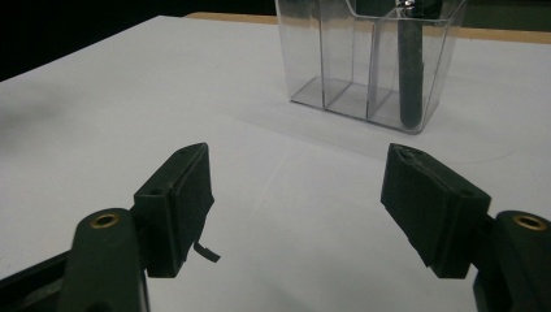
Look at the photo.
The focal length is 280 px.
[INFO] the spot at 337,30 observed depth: 20.5 centimeters.
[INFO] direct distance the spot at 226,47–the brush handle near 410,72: 30.8 centimeters.
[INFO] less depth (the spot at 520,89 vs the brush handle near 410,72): The brush handle near 410,72.
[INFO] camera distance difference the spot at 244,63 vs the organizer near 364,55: 17.2 centimeters.
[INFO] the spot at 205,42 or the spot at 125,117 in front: The spot at 125,117.
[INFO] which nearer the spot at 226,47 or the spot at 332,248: The spot at 332,248.
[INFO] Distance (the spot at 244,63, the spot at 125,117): 16.3 centimeters.
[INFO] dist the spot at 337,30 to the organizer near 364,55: 2.7 centimeters.
